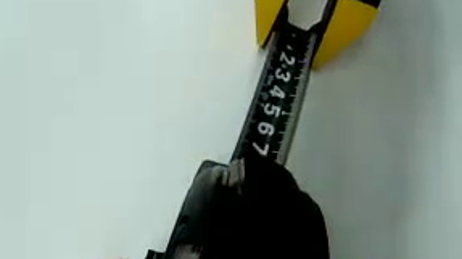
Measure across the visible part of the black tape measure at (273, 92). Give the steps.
Real span ≈ 2.4 cm
Opposite edges: (257, 87), (301, 102)
Span in the image = √((301 - 257)² + (102 - 87)²) = 46 px
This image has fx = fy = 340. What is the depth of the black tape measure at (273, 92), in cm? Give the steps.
Depth = focal length · real span / span in the image = 340 · 2.4 / 46 = 17.7 cm
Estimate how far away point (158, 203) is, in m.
0.157
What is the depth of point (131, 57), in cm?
18.6
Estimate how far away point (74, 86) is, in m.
0.176
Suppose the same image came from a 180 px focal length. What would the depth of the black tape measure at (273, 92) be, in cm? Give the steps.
Depth = focal length · real span / span in the image = 180 · 2.4 / 46 = 9.4 cm
